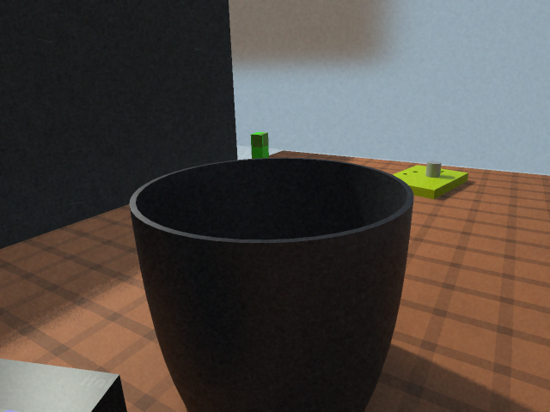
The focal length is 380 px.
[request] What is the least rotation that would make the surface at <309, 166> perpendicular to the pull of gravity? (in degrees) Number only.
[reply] 90
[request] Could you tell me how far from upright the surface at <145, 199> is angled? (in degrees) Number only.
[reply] 0
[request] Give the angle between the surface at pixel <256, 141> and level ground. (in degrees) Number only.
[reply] 90
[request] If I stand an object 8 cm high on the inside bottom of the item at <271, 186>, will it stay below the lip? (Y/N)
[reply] Y
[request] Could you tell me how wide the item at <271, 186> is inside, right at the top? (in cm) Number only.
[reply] 16
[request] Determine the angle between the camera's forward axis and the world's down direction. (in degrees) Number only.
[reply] 71
